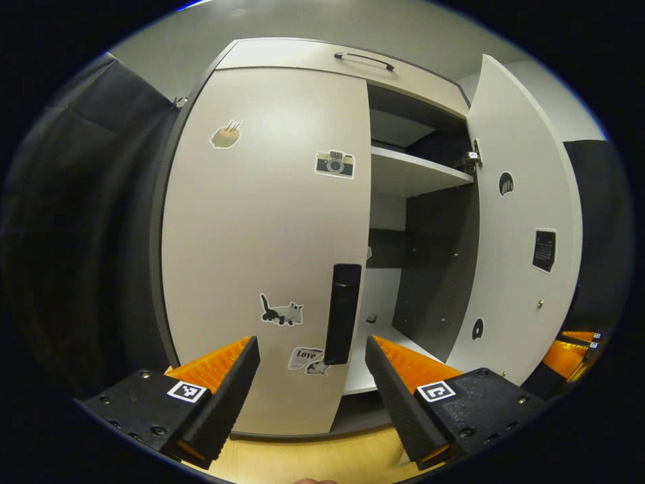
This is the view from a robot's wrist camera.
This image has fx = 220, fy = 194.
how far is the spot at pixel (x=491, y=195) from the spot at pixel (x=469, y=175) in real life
7.2cm

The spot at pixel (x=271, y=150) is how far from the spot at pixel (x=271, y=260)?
14.1cm

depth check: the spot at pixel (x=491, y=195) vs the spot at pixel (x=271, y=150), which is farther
the spot at pixel (x=491, y=195)

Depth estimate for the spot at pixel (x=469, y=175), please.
31.4cm

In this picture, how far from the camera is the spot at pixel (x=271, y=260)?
22.5cm

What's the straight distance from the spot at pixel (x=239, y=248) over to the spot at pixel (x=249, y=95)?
23.0cm

